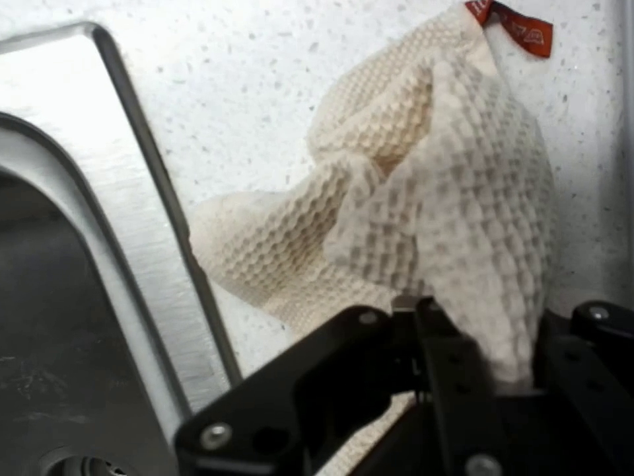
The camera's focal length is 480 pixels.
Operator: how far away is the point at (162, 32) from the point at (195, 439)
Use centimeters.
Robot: 16.7 cm
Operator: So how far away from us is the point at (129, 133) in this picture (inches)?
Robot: 8.3 in
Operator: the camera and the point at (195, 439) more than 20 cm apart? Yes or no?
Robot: no
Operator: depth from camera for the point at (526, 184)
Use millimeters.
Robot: 125 mm
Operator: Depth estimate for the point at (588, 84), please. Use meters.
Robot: 0.181 m
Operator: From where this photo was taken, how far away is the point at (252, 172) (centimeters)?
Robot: 21.0 cm
